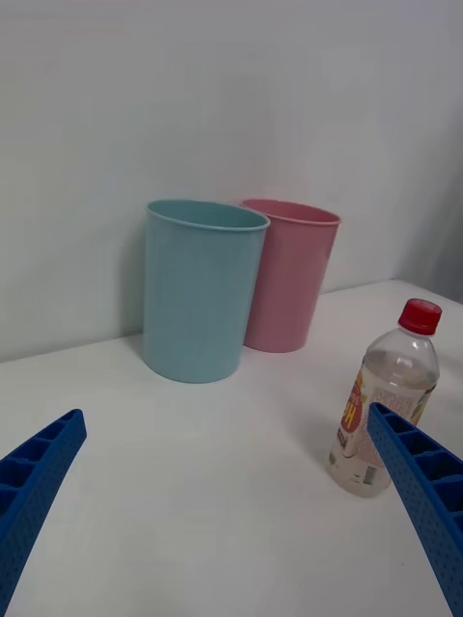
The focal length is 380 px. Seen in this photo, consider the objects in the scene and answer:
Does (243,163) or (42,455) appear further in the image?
(243,163)

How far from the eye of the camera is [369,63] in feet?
2.24

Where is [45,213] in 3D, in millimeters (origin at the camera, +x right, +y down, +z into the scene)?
(-224, -118, 459)

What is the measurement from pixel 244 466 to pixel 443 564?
0.30 metres

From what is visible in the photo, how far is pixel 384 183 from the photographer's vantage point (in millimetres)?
840

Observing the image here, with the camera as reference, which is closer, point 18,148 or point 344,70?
point 18,148

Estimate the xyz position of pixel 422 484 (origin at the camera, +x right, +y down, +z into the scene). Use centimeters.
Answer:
(5.2, 4.7, 10.2)

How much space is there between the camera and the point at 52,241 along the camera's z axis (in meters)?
0.47

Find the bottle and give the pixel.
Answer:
(387, 404)

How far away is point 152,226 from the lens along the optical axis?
439 millimetres

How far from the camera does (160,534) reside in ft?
0.97

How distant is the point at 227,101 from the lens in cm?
54.7

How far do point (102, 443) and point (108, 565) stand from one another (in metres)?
0.12

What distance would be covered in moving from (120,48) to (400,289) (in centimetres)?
79.5

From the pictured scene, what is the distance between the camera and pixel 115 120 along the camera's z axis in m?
0.47

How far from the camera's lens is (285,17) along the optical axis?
21.82 inches

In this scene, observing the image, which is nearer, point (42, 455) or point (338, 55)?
point (42, 455)

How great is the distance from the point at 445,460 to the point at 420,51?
0.90 m
